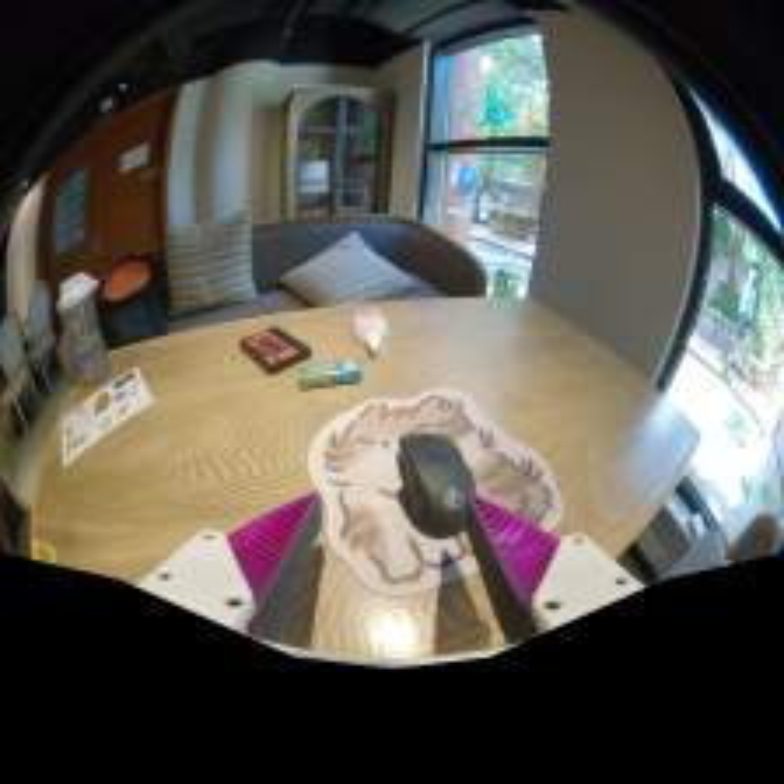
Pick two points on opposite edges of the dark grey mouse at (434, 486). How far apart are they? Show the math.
Real size ≈ 6.4 cm
Edge pixels: (404, 486), (474, 486)
Size in the image = 474 - 404 = 70 px
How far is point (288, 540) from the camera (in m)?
0.11
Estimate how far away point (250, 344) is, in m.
0.47
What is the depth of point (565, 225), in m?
0.90
